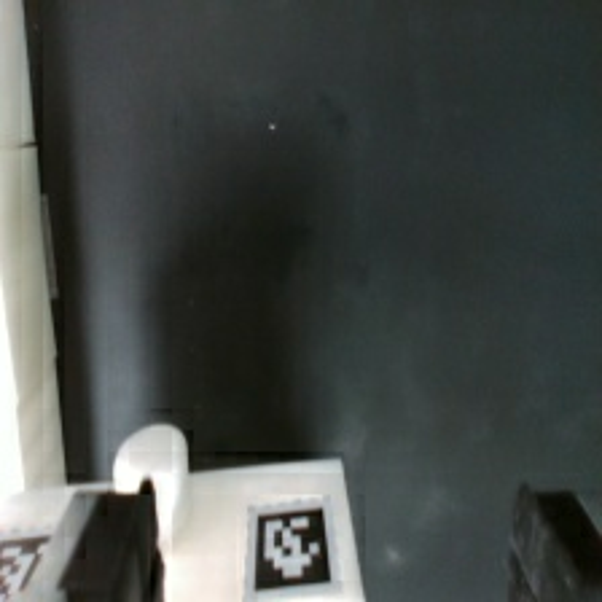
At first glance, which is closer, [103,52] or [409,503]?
[103,52]

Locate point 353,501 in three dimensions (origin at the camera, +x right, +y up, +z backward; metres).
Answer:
(0.023, -0.056, -0.205)

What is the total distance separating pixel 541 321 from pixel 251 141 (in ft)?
0.460

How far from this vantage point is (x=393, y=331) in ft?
0.634

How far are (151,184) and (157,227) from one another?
1.0 cm

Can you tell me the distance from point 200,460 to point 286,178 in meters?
0.084

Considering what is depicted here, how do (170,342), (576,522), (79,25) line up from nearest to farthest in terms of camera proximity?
1. (576,522)
2. (79,25)
3. (170,342)

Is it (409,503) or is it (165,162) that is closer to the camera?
(165,162)

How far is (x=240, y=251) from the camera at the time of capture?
0.183 meters

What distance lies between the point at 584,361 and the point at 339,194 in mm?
127

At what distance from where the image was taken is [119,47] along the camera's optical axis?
168 mm

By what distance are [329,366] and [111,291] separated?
3.79 inches

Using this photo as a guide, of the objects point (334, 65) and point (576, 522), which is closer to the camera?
point (576, 522)

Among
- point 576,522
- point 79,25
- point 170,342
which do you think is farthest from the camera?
point 170,342

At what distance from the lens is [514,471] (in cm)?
20.9

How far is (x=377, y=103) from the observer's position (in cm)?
17.7

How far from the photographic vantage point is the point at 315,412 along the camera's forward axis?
197 millimetres

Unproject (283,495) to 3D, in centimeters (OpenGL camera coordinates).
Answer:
(-0.7, -3.5, -13.4)

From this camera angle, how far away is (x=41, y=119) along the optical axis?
16.9cm

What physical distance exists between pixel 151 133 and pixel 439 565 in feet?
0.582

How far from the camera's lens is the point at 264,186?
180 millimetres

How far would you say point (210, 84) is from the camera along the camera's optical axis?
0.565ft

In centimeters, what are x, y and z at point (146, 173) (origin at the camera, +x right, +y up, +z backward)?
(-6.5, 2.9, -17.6)
